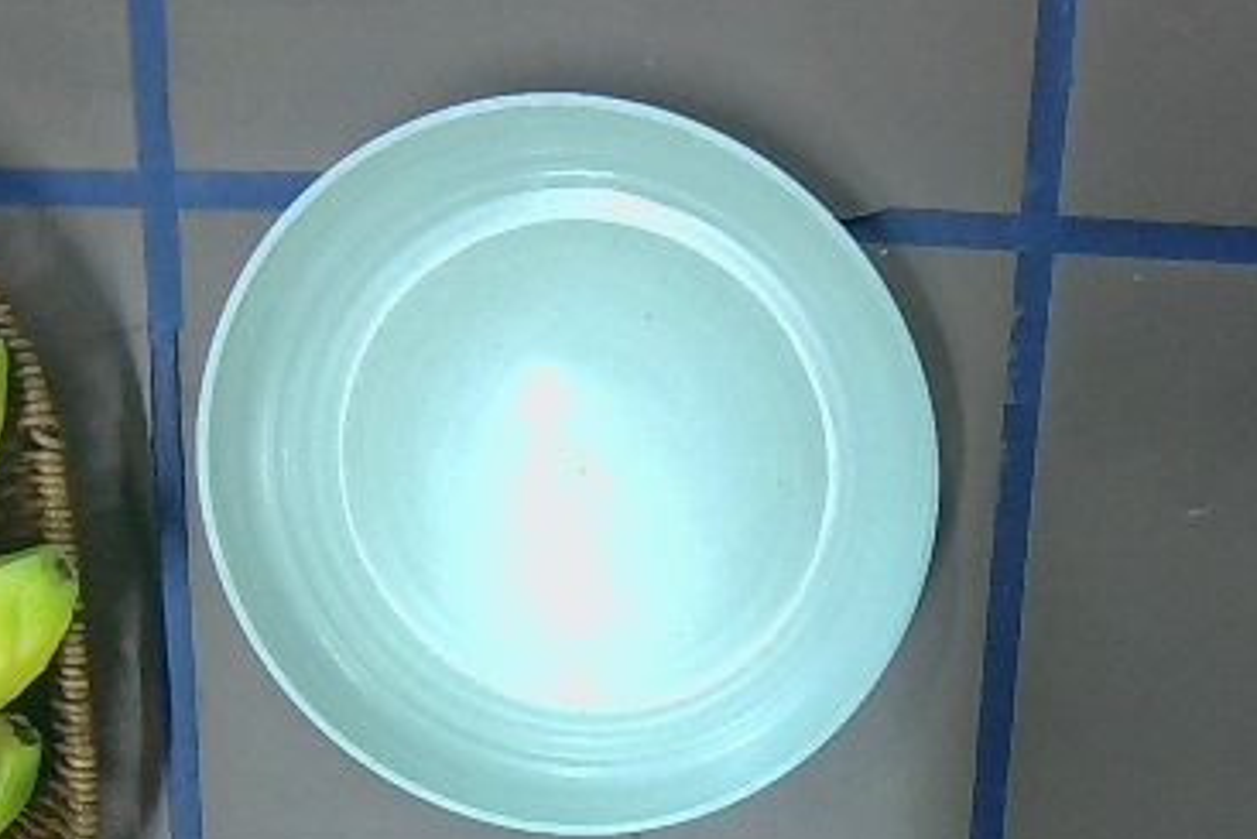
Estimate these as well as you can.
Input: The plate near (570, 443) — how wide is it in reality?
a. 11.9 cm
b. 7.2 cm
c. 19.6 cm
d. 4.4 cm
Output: c
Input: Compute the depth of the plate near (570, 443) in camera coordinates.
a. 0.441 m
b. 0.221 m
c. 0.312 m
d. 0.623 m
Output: a
